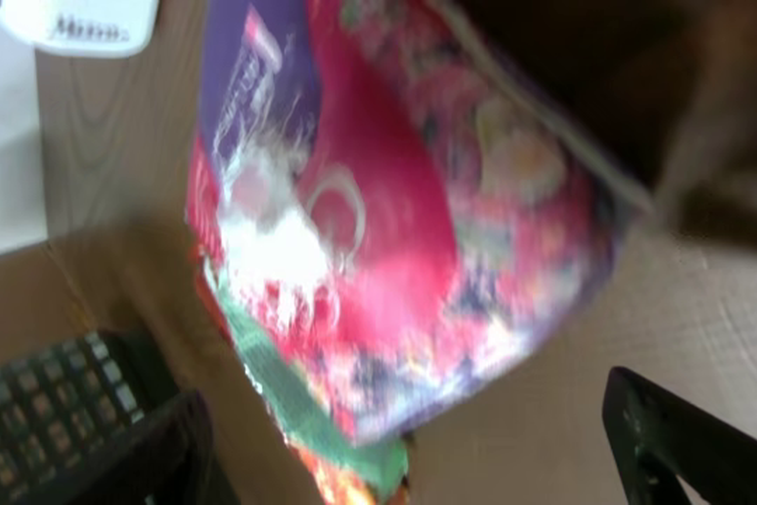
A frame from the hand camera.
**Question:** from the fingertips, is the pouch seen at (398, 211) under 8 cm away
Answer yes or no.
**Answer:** yes

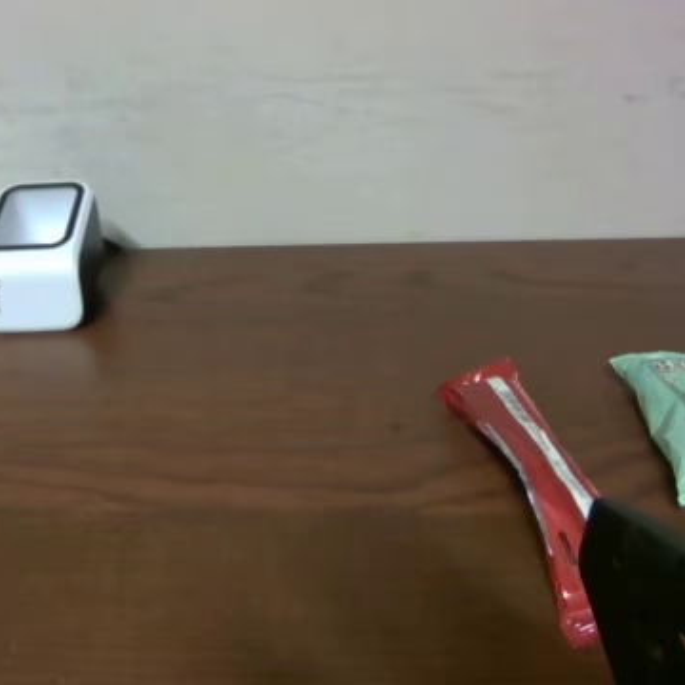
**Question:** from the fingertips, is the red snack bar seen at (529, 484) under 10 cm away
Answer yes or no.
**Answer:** no

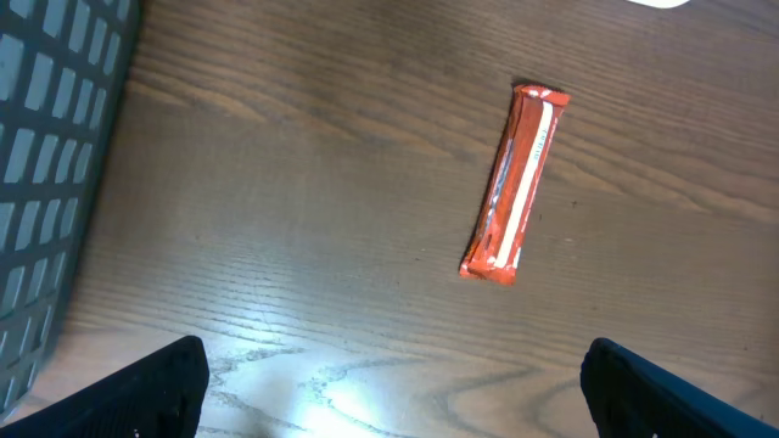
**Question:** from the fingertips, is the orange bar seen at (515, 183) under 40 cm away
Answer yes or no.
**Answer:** yes

